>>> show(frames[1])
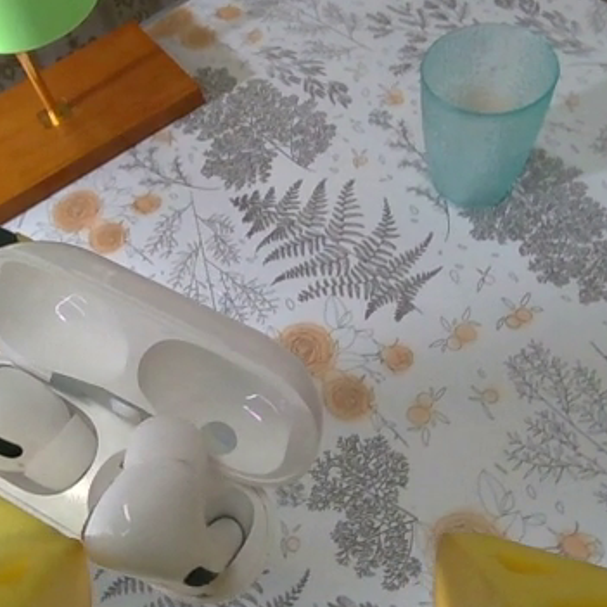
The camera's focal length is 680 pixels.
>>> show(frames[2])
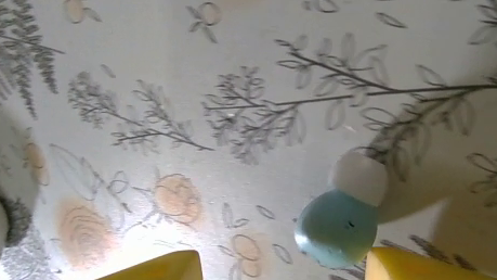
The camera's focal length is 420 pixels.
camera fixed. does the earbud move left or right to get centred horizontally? Left
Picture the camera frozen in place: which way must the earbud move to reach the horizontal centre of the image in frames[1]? Right
